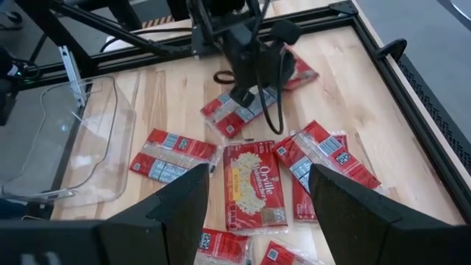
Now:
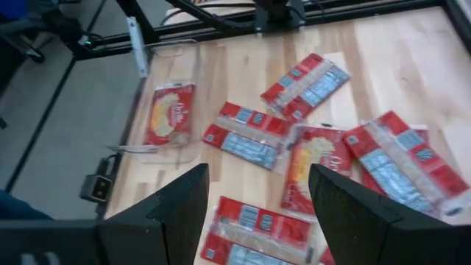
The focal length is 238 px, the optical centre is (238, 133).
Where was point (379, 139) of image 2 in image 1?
[305, 148]
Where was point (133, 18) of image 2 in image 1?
[65, 47]
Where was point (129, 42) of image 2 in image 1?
[65, 71]
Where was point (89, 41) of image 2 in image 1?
[19, 72]
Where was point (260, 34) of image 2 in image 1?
[197, 57]
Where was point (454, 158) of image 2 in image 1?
[368, 158]
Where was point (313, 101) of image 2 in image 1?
[246, 116]
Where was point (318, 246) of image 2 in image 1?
[255, 258]
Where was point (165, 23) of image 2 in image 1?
[104, 50]
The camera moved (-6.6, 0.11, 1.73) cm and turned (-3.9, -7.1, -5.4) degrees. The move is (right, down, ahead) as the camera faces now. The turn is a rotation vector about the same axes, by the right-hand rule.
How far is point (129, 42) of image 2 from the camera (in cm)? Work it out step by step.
Match in image 1: (65, 71)
Lens distortion: small
Corrected for the turn = (65, 71) rotated by (3.9, 7.1, 5.4) degrees = (110, 45)
Disparity in x = 110 − 129 = -19 px
Pixels from centre = 110 − 238 = -128 px
Depth = (focal length × move right − pixels from centre × move ahead) / disparity = (238 × (-6.6) − (-128) × 1.73) / (-19) = (-1570.8 − (-221.44)) / (-19) = -1349.36 / (-19) = 71.0 cm
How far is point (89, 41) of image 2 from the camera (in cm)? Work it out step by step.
Match in image 1: (19, 72)
Lens distortion: small
Corrected for the turn = (19, 72) rotated by (3.9, 7.1, 5.4) degrees = (71, 44)
Disparity in x = 71 − 89 = -18 px
Pixels from centre = 71 − 238 = -167 px
Depth = (focal length × move right − pixels from centre × move ahead) / disparity = (238 × (-6.6) − (-167) × 1.73) / (-18) = (-1570.8 − (-288.91)) / (-18) = -1281.89 / (-18) = 71.2 cm
